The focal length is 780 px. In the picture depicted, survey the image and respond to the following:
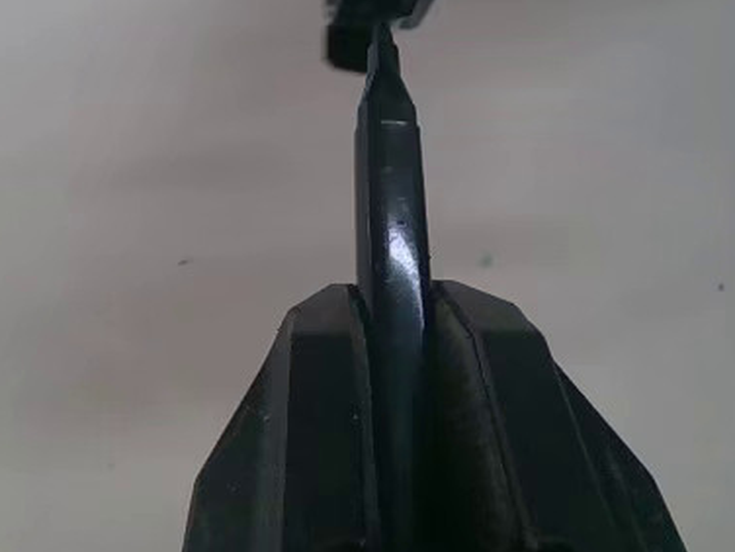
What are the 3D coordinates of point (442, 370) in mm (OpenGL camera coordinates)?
(8, -10, -82)

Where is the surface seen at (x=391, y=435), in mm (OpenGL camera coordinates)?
(2, -16, -80)

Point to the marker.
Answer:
(389,196)

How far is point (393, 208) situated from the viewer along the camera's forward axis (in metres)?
0.098

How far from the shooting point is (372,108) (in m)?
0.108

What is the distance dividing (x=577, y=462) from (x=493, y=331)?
16 mm

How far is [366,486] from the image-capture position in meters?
0.062

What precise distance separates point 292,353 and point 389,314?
0.018 metres

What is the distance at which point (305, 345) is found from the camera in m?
0.075

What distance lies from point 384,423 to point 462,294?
1.9 cm

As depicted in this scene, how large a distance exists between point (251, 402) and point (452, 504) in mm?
21

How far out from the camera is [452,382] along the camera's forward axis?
7.8cm

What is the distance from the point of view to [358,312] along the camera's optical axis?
8.8cm

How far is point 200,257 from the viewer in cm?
21.3

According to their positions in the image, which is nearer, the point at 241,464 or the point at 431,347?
the point at 241,464

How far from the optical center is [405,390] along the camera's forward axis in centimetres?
8.3
